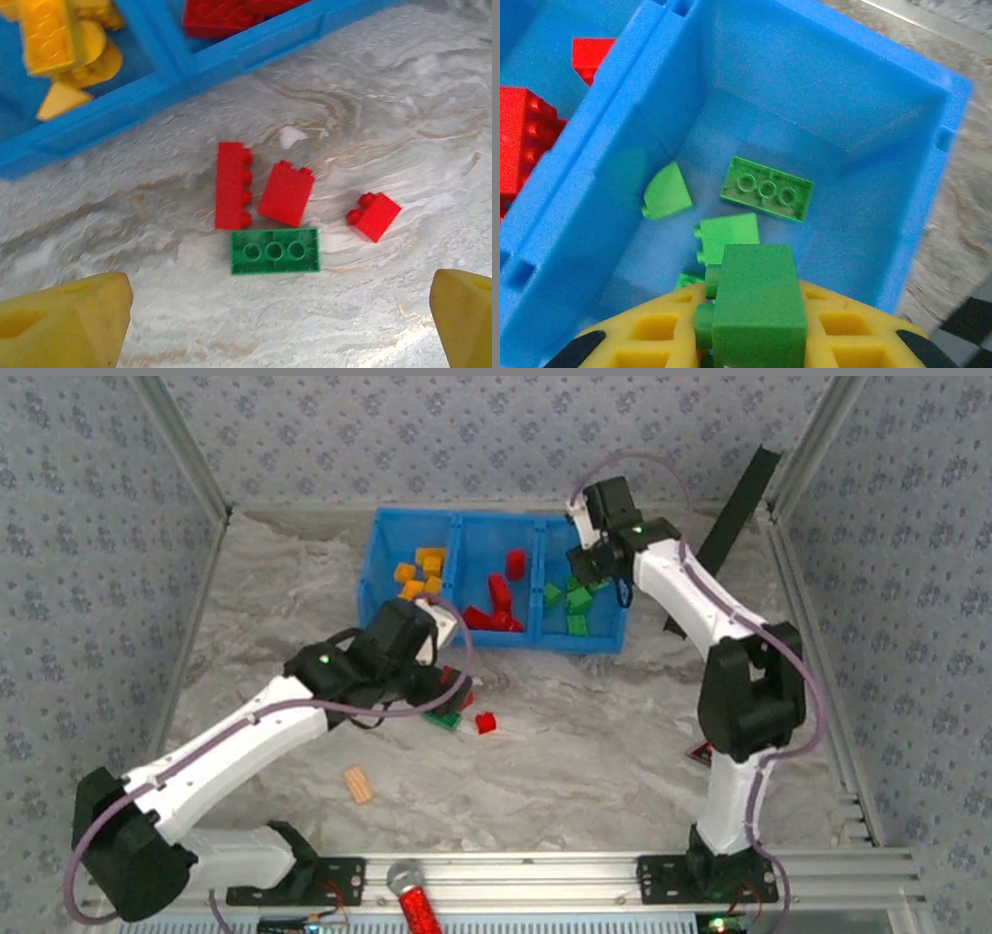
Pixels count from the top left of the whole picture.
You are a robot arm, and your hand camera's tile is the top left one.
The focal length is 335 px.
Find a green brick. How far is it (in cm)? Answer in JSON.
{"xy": [274, 250], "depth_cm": 24.4}
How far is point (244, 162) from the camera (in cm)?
24.6
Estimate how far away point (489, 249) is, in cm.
25.8
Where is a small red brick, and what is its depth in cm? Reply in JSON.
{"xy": [374, 216], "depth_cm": 23.4}
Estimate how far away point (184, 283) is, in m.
0.26
